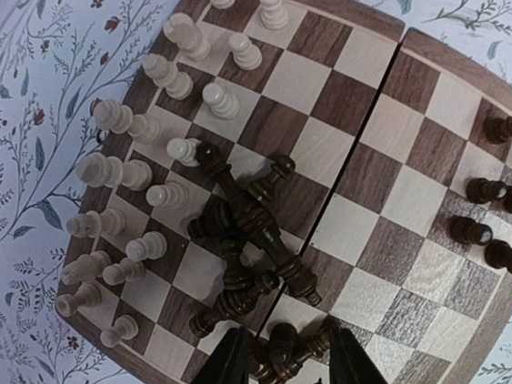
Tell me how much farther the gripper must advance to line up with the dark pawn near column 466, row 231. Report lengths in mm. Around 56 millimetres
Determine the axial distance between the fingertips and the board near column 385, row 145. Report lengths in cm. Around 9.3 centimetres
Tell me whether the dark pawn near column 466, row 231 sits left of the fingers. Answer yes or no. No
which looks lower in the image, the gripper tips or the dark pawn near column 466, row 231 The gripper tips
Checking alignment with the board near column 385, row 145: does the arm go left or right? Right
